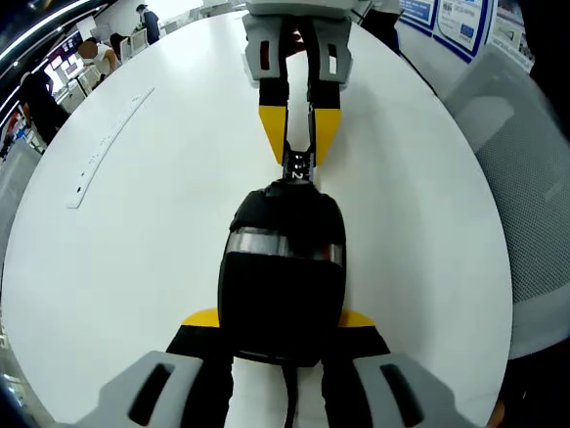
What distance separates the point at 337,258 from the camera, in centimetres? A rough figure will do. Roughly 7 centimetres.
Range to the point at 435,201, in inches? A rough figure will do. Close to 6 inches.
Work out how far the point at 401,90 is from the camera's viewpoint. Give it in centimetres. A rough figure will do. The depth is 26 centimetres.
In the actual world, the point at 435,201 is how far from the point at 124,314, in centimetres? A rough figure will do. 30 centimetres or so.
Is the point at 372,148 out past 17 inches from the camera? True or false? False.
